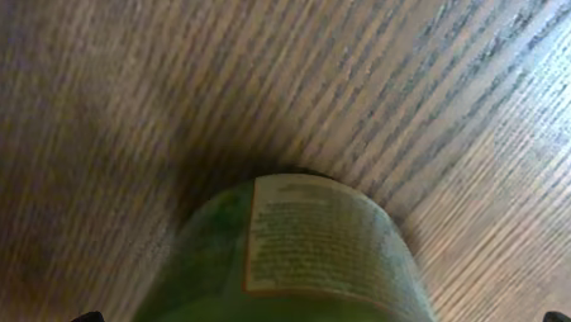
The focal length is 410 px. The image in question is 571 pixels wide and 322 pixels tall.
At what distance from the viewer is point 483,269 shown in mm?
119

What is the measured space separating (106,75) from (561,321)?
4.57 inches

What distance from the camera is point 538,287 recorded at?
0.120 m

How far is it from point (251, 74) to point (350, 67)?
0.079 feet

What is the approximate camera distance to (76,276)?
12.9 centimetres

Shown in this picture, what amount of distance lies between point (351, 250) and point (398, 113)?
0.137 ft

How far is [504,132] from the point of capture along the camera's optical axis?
0.337 ft

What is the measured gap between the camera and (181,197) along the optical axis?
4.58 inches

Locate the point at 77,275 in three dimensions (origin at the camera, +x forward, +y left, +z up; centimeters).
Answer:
(12.9, 6.2, -3.5)

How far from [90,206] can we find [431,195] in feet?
0.311

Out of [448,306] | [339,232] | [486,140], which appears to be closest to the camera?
[339,232]

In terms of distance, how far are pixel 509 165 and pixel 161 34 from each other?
9.5 cm

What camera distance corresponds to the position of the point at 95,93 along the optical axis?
107mm

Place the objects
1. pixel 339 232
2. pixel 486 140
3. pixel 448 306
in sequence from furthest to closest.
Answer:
pixel 448 306 > pixel 486 140 > pixel 339 232

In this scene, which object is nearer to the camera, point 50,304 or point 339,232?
point 339,232

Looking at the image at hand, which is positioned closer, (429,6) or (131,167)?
(429,6)

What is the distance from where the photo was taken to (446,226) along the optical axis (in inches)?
4.49

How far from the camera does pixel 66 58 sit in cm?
10.4

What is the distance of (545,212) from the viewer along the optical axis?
0.110 metres

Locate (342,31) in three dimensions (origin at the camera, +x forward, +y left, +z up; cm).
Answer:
(9.7, -1.4, 3.0)

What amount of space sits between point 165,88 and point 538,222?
10.9 centimetres

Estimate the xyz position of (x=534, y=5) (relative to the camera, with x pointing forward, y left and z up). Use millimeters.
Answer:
(91, -58, 36)
